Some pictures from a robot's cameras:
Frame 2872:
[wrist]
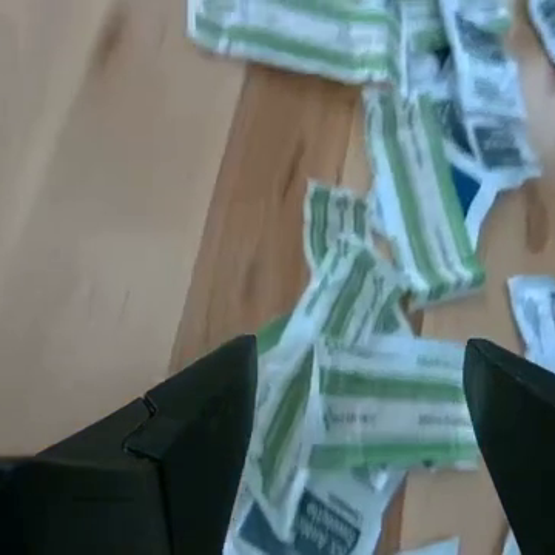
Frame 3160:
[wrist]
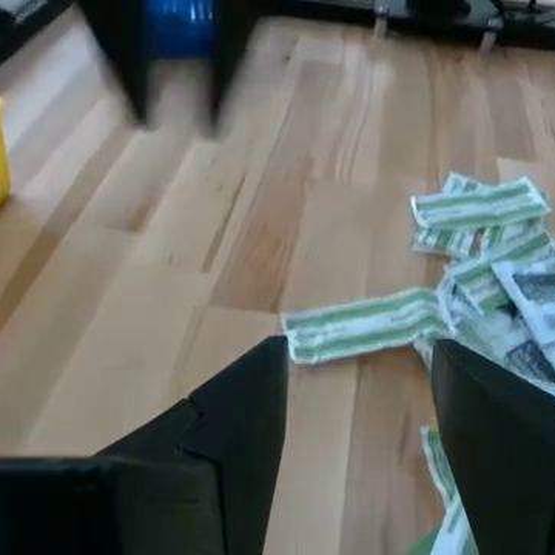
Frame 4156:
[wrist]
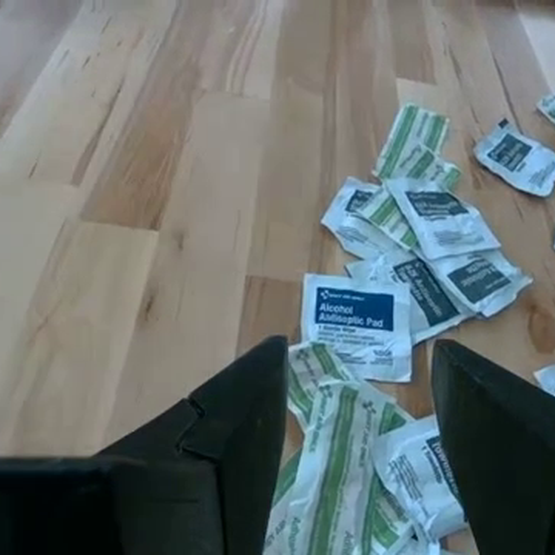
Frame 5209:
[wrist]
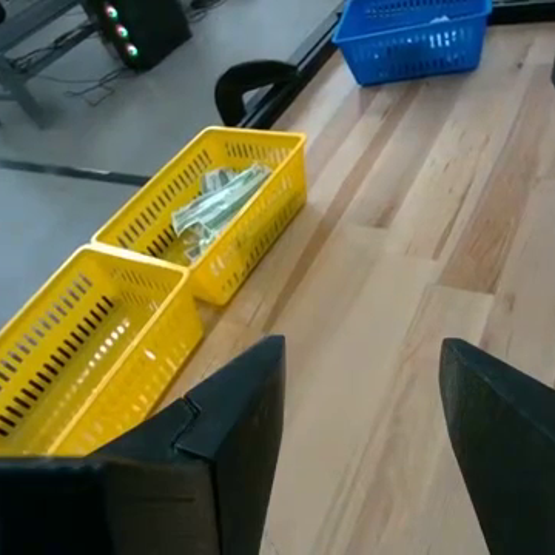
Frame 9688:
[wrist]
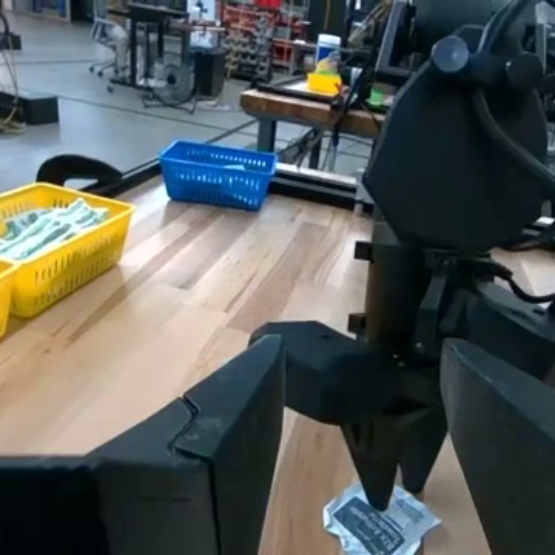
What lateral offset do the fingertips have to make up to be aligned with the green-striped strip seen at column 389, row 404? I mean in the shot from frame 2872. right: 0.5 in
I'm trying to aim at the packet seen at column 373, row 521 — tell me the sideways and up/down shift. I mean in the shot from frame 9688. right: 0.7 in / down: 6.4 in
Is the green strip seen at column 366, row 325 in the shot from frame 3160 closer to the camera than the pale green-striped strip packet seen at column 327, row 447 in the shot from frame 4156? no
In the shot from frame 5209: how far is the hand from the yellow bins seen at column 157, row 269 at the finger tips 10.1 in
